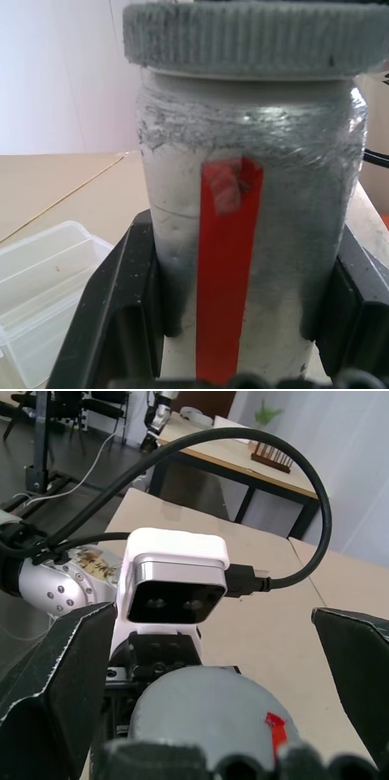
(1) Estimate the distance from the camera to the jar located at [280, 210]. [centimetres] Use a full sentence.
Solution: Looking through the camera, the jar located at [280, 210] is about 5.6 cm away.
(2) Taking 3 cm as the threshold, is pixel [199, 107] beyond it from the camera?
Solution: yes
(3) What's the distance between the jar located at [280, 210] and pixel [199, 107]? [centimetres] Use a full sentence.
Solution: Taking depth into account, the jar located at [280, 210] and pixel [199, 107] are 2.3 cm apart.
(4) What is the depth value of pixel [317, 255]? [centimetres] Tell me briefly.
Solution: The z-distance from the camera to pixel [317, 255] is 6.1 cm.
